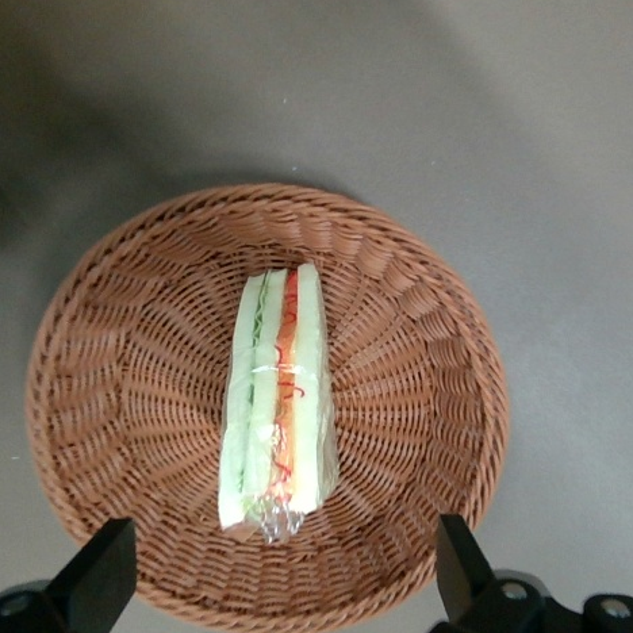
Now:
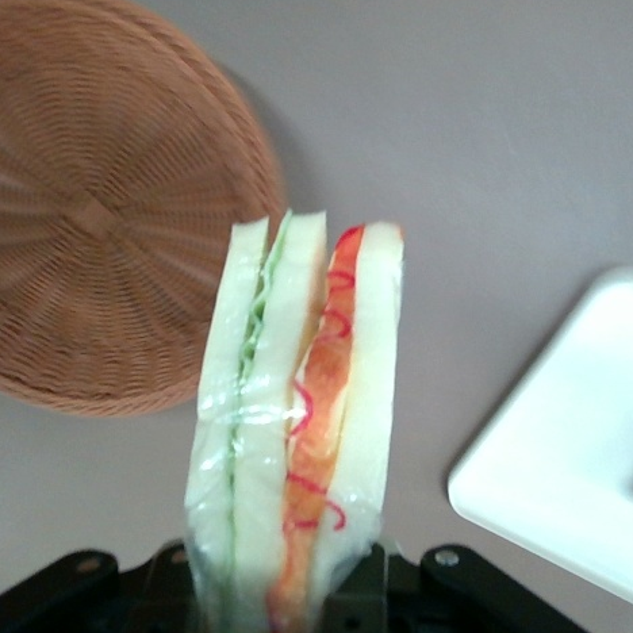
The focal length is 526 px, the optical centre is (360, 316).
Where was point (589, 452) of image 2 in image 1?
out of view
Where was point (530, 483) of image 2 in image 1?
out of view
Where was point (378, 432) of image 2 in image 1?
moved
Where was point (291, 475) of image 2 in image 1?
moved
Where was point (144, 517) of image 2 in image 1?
out of view
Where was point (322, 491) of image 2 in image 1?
moved
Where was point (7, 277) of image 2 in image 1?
[150, 429]
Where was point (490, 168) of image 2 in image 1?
out of view
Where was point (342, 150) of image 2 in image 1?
[543, 421]
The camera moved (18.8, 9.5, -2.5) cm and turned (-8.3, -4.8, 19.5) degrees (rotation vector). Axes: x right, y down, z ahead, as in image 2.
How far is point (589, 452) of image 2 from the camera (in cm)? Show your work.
In image 1: out of view, so can't triangulate
Depth ≈ 48.4 cm
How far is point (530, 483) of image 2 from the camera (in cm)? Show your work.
In image 1: out of view, so can't triangulate
Depth ≈ 49.4 cm
